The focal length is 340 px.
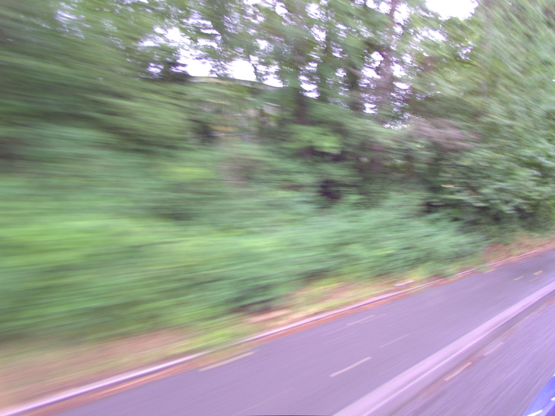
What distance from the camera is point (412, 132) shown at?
743cm

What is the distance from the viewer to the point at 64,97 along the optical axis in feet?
15.9

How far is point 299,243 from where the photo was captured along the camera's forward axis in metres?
4.80

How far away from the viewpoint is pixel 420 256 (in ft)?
19.8

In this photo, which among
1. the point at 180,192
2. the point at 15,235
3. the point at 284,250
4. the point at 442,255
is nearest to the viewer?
the point at 15,235

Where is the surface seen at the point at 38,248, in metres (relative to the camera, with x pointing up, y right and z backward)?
(-0.33, -2.02, -2.99)

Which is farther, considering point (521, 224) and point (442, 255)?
point (521, 224)

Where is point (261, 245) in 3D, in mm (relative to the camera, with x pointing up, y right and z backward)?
(-467, -210, -4479)

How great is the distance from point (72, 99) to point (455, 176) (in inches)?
280

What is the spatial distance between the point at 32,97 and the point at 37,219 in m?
2.11

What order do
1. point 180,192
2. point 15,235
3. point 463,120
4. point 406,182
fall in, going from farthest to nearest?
point 463,120 > point 406,182 > point 180,192 > point 15,235

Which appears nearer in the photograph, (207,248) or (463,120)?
(207,248)

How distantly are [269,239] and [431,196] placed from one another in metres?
5.36

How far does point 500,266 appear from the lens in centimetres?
727

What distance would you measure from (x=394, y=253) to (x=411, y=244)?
43cm

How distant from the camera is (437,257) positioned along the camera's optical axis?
6093 mm

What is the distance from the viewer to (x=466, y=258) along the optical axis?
7248 millimetres

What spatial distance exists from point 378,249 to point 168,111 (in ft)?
12.6

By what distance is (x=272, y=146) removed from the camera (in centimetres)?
954

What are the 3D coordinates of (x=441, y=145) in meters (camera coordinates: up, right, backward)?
(1.37, 3.73, -7.71)

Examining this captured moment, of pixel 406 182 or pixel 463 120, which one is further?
pixel 463 120

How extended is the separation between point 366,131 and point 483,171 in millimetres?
2953

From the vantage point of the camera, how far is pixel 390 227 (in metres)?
6.19
